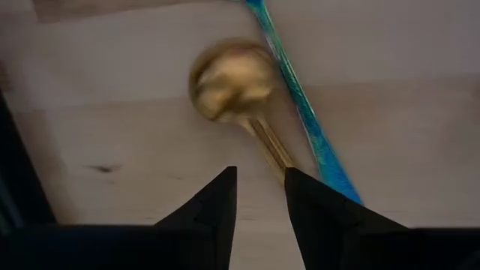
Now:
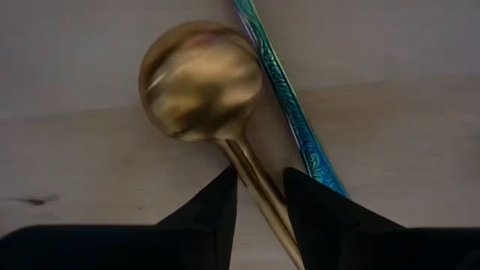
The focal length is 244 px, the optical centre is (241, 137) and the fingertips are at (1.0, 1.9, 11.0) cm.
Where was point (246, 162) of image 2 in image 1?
[263, 133]
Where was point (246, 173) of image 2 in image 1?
[263, 143]
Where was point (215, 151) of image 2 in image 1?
[241, 130]
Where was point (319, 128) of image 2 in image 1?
[322, 115]
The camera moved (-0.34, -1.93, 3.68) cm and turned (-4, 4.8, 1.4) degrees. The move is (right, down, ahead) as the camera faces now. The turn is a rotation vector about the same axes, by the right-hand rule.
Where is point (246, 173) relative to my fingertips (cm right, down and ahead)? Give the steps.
Same point in image 1: (263, 143)
Lens distortion: small
With the camera's turn undone = (263, 143) rotated by (4, -4.8, -1.4) degrees = (242, 126)
Parallax in y = 126 − 173 = -47 px
Pixels from centre = 126 − 137 = -11 px
Depth = (focal length × move down − pixels from centre × move ahead) ÷ parallax = (244 × (-1.93) − (-11) × 3.68) ÷ (-47) = (-470.92 − (-40.48)) ÷ (-47) = -430.44 ÷ (-47) = 9.2 cm
Right of the camera = (x − centre x) × depth ÷ focal length = (246 − 241) × 9.2 ÷ 244 = 0.2 cm
Down from the camera = (y − centre y) × depth ÷ focal length = (173 − 137) × 9.2 ÷ 244 = 1.4 cm
From the fingertips = (right, down, depth) − fingertips = (0.2, 1.4, 9.2) − (1.0, 1.9, 11.0) = (-0.8, -0.5, -1.8) cm
Would closing now pinch that exact spot? maybe
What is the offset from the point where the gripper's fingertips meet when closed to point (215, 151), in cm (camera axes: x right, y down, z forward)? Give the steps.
Same point in image 1: (241, 130)
Lens distortion: small
With the camera's turn undone = (241, 130) rotated by (4, -4.8, -1.4) degrees = (220, 113)
Parallax in y = 113 − 151 = -38 px
Pixels from centre = 113 − 137 = -24 px
Depth = (focal length × move down − pixels from centre × move ahead) ÷ parallax = (244 × (-1.93) − (-24) × 3.68) ÷ (-38) = (-470.92 − (-88.32)) ÷ (-38) = -382.6 ÷ (-38) = 10.1 cm
Right of the camera = (x − centre x) × depth ÷ focal length = (215 − 241) × 10.1 ÷ 244 = -1.1 cm
Down from the camera = (y − centre y) × depth ÷ focal length = (151 − 137) × 10.1 ÷ 244 = 0.6 cm
From the fingertips = (right, down, depth) − fingertips = (-1.1, 0.6, 10.1) − (1.0, 1.9, 11.0) = (-2.1, -1.3, -0.9) cm
Would closing now pinch that exact spot? maybe
